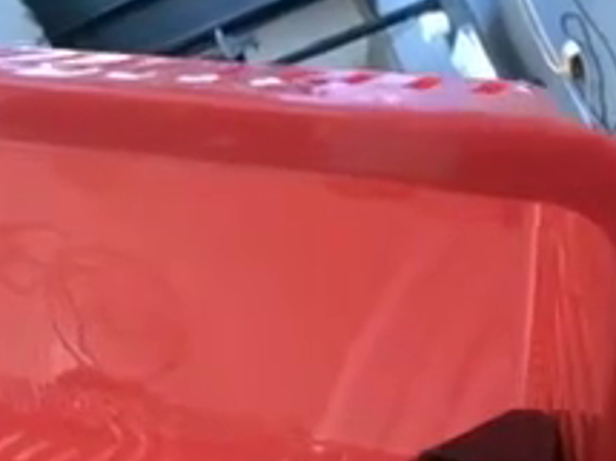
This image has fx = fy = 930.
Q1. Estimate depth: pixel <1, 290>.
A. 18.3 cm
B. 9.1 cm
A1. A

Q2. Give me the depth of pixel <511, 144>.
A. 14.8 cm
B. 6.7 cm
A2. B

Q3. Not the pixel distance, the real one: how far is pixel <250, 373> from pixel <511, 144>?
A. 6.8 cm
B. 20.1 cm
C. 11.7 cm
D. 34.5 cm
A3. C

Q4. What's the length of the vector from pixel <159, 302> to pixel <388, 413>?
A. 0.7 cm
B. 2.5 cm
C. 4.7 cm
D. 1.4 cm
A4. C

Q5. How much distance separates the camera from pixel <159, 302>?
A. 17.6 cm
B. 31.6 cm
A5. A

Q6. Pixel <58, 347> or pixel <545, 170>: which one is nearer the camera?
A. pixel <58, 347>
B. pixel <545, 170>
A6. B

